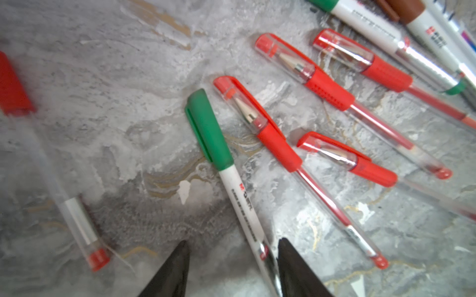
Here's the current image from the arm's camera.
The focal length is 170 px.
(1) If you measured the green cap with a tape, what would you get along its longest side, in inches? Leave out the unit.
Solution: 1.7
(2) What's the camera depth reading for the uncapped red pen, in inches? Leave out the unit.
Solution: 3.6
